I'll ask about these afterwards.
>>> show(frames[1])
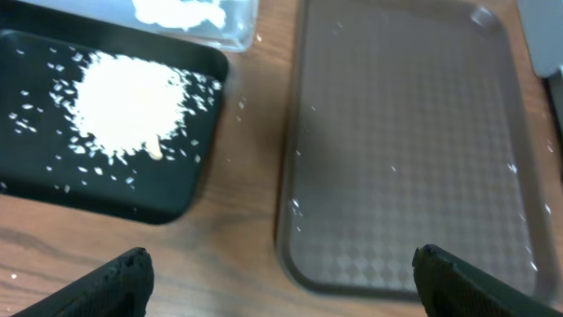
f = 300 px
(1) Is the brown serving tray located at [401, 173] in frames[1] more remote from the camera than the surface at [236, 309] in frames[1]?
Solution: yes
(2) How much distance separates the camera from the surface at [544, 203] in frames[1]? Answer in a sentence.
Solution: Judging by eye, the surface at [544, 203] in frames[1] is 35.1 cm from the camera.
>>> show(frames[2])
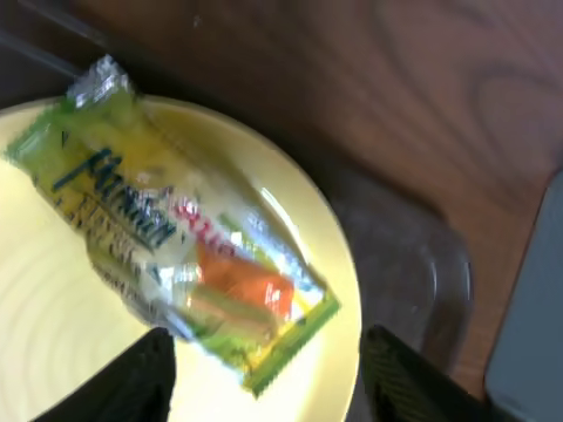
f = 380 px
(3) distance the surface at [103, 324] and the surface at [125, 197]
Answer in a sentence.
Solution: The vector from the surface at [103, 324] to the surface at [125, 197] has a length of 5.2 cm.
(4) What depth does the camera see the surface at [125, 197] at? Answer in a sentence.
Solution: Along the camera's viewing axis, the surface at [125, 197] is 12.2 cm out.
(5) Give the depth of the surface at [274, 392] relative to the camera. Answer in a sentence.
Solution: Seen from the camera, the surface at [274, 392] lies at a depth of 17.0 cm.
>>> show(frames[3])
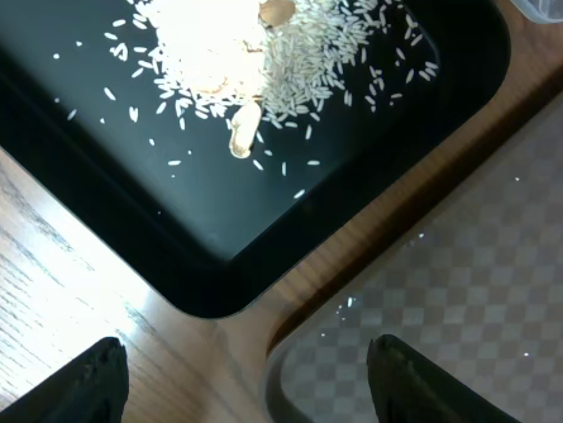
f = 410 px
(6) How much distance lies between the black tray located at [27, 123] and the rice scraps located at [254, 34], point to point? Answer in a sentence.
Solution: The distance of the black tray located at [27, 123] from the rice scraps located at [254, 34] is about 11.7 cm.
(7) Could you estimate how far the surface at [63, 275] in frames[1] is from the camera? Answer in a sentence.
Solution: The surface at [63, 275] in frames[1] lies at roughly 26.2 cm from the camera.
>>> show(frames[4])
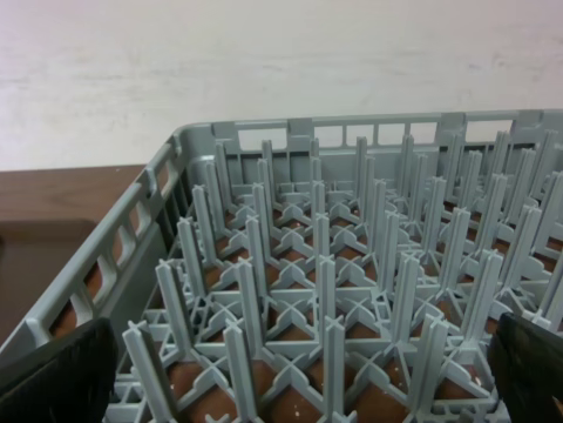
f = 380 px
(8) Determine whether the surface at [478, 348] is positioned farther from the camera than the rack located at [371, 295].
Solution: no
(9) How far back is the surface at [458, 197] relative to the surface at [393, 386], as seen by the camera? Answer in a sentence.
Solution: Taking the surface at [393, 386] as the reference, the surface at [458, 197] is farther away by 20.4 cm.
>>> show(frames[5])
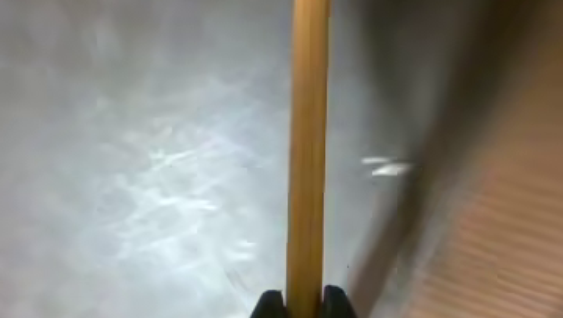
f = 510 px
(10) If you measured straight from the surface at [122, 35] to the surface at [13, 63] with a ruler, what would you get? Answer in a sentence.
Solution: Measured in 3D, the distance from the surface at [122, 35] to the surface at [13, 63] is 3.7 cm.
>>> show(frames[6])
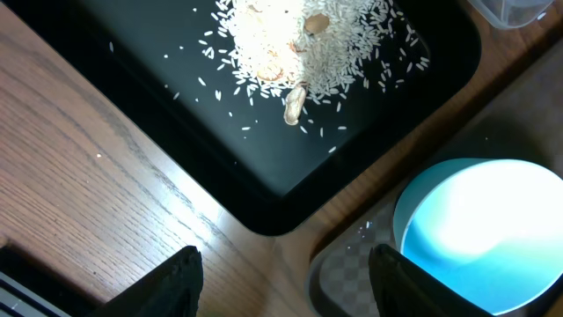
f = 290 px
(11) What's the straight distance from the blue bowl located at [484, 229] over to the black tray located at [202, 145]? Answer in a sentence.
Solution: Between the blue bowl located at [484, 229] and the black tray located at [202, 145], the distance is 23.8 cm.
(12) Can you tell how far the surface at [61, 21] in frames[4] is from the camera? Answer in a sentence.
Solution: The distance between the camera and the surface at [61, 21] in frames[4] comes out to 51.9 cm.
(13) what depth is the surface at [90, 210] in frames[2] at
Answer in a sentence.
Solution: Relative to the camera, the surface at [90, 210] in frames[2] sits at a depth of 12.0 cm.
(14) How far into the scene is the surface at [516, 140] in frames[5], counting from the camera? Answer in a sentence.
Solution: The camera is separated from the surface at [516, 140] in frames[5] by 15.0 cm.
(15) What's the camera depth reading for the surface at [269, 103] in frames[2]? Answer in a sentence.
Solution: From the lens, the surface at [269, 103] in frames[2] is about 16.7 cm away.
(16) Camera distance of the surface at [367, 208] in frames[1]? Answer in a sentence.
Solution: The distance between the camera and the surface at [367, 208] in frames[1] comes out to 32.0 cm.
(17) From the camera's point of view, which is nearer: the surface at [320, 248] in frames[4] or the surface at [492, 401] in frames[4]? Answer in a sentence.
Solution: Of the two, the surface at [320, 248] in frames[4] and the surface at [492, 401] in frames[4], the one nearest the camera is the surface at [492, 401] in frames[4].
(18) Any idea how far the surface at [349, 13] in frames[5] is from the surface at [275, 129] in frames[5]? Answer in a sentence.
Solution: Going straight from the surface at [349, 13] in frames[5] to the surface at [275, 129] in frames[5] covers 4.1 cm.
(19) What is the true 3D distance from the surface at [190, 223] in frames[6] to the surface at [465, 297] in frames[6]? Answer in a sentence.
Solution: A straight line from the surface at [190, 223] in frames[6] to the surface at [465, 297] in frames[6] would be 23.2 cm long.
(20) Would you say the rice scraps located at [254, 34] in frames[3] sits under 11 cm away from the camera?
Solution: no
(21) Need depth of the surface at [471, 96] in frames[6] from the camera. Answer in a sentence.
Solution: The surface at [471, 96] in frames[6] has a depth from the camera of 21.3 cm.
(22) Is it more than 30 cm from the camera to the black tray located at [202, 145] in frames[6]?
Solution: no
